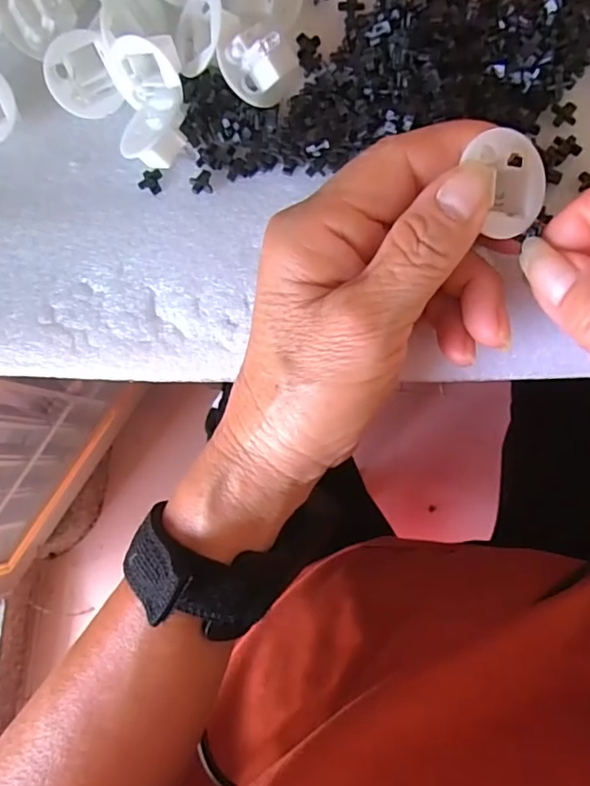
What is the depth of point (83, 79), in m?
0.228
